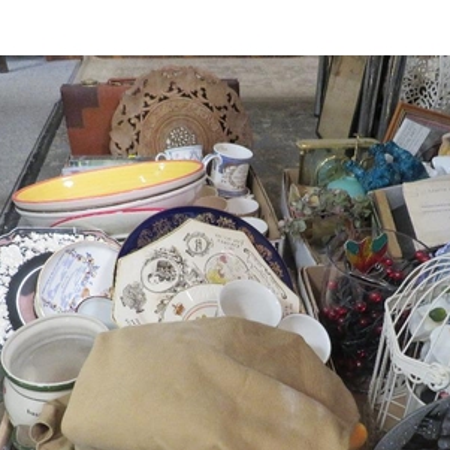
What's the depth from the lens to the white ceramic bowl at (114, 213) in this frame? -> I'd say 119 cm.
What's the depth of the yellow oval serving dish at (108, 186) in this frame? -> Around 129 cm.
